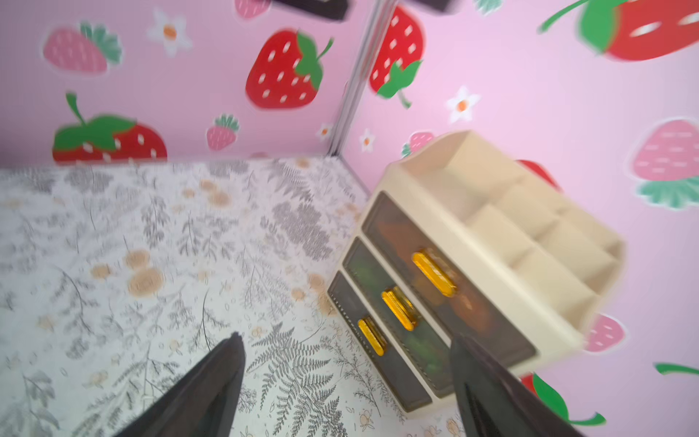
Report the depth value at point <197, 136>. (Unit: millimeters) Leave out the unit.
547

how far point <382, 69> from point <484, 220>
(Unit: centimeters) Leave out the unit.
48.4

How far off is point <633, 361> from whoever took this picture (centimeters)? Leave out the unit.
33.9

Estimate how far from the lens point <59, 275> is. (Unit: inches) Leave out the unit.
12.1

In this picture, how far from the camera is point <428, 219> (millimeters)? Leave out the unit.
257

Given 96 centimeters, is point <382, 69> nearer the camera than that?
Yes

